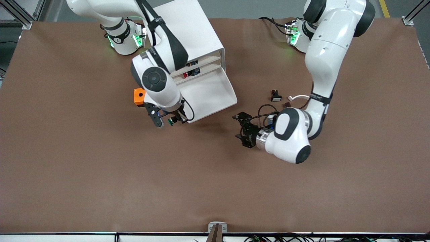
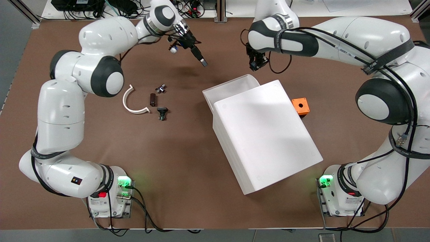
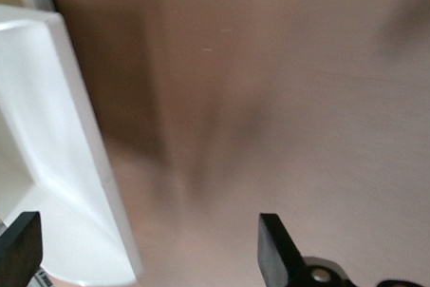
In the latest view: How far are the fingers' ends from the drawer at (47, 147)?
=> around 26.8 centimeters
